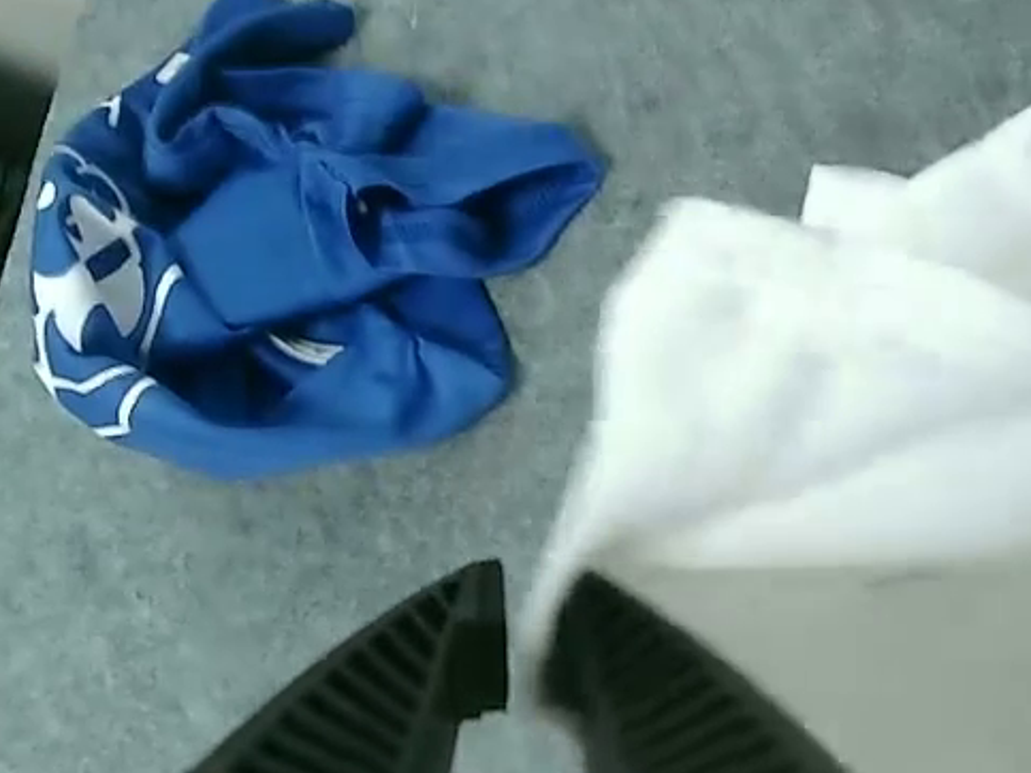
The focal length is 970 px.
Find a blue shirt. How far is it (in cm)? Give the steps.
Pixel: (267, 248)
Edges: (193, 468), (368, 71)
Size in pixels = sqrt((368 - 193)^2 + (468 - 71)^2) = 434 px
True size ≈ 13.0 cm
Depth = focal length * true size / size in pixels = 970 * 13.0 / 434 = 29.1 cm
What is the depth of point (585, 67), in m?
0.296
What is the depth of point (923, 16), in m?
0.270
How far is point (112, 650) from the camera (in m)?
0.295
